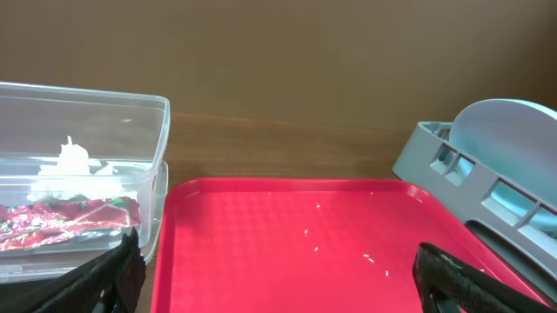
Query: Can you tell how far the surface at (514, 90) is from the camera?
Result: 776 mm
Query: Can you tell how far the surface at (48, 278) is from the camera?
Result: 241 mm
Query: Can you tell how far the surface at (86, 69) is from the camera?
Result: 504 mm
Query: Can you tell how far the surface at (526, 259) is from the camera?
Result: 347 mm
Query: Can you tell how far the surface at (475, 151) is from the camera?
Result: 412 mm
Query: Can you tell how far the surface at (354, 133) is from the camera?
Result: 666 mm
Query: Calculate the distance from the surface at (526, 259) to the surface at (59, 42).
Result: 761 mm
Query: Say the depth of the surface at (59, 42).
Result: 473 mm
